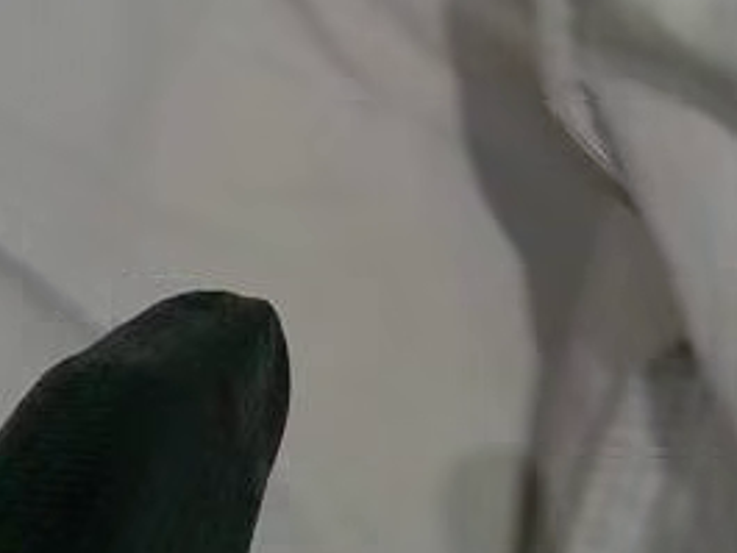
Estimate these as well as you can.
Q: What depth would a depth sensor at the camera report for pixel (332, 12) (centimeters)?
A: 16.9
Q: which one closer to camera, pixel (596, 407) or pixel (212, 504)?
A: pixel (212, 504)
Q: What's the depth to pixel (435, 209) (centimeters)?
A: 16.2
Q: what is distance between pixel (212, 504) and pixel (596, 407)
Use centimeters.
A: 7.4
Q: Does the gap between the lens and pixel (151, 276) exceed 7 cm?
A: Yes
